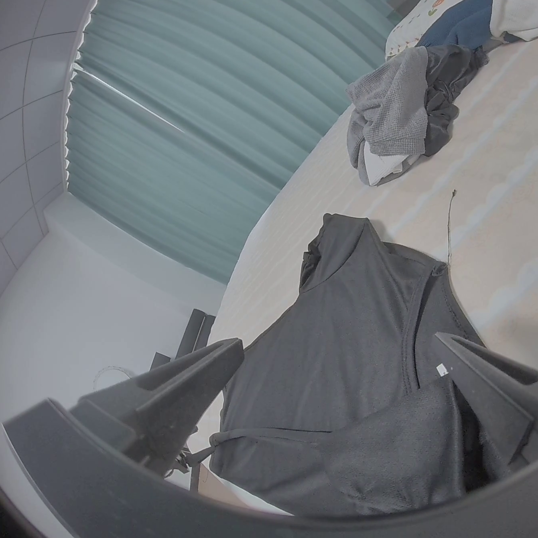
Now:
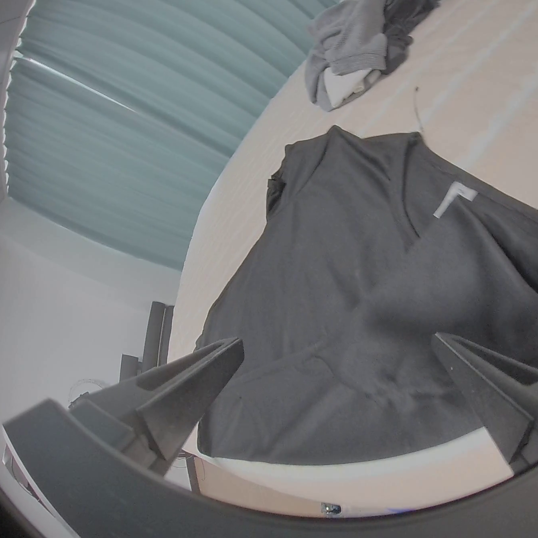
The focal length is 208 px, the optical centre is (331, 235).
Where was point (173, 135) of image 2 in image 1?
[229, 162]
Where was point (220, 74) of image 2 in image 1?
[273, 109]
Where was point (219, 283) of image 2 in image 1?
[253, 328]
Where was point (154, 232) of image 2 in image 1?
[204, 246]
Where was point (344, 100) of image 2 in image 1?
[382, 179]
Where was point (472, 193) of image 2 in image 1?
hidden
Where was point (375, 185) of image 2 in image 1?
[393, 308]
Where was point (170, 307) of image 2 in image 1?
[210, 317]
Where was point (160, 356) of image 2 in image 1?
hidden
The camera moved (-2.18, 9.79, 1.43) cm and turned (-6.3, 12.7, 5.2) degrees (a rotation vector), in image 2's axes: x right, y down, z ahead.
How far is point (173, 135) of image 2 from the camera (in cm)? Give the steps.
In image 1: (229, 162)
Lens distortion: too large to triangulate
Estimated depth ≈ 124.4 cm
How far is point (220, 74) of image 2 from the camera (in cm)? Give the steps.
In image 1: (273, 109)
Lens distortion: too large to triangulate
Estimated depth ≈ 107.4 cm
